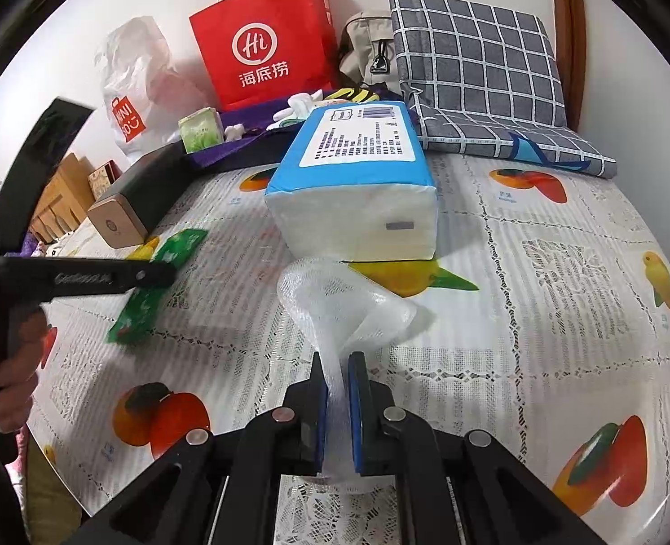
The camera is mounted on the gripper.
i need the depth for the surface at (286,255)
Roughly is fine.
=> 186 mm
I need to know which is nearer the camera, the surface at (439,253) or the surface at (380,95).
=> the surface at (439,253)
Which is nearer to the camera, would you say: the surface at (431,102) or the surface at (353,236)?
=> the surface at (353,236)
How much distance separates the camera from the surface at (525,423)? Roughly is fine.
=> 88 mm
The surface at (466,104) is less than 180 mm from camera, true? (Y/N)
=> N
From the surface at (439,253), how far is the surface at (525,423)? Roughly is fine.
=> 110 mm
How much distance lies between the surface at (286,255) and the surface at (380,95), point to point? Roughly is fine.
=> 285 mm
